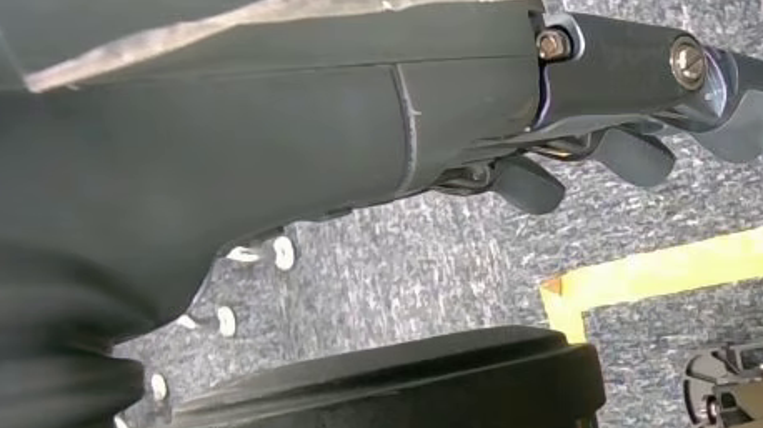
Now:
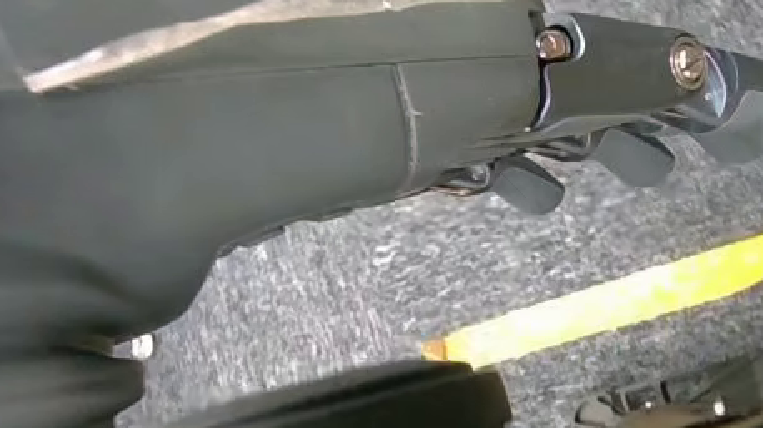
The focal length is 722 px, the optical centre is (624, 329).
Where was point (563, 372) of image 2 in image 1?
[678, 321]
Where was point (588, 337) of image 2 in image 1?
[707, 288]
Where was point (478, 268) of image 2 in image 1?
[601, 208]
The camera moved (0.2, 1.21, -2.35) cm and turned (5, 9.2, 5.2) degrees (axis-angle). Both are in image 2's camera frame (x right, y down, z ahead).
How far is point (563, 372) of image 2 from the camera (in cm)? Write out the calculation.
In image 1: (678, 321)
Lens distortion: small
Corrected for the turn = (678, 321) rotated by (-5, -9.2, -5.2) degrees = (564, 385)
Disparity in y = 385 − 372 = 13 px
Pixels from centre = 385 − 329 = 56 px
Depth = (focal length × move down − pixels from centre × move ahead) / disparity = (722 × 1.21 − 56 × (-2.35)) / 13 = (873.62 − (-131.6)) / 13 = 1005.22 / 13 = 77.3 cm
